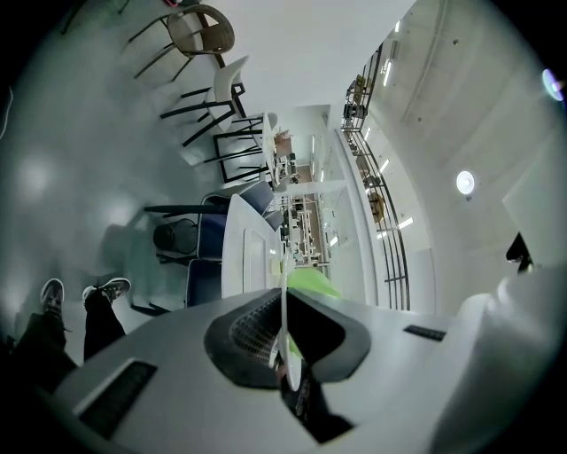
In this photo, of point 325,132 and point 247,114, the more distant one is point 325,132.
The range from the camera to point 313,220 is 3.76 meters.
Between point 244,131 and point 387,125, the nearer to the camera turns out to be point 244,131.
Point 260,102 lies at roughly 1.93 meters from the camera.
The camera is separated from point 374,206 by 3.47 meters.
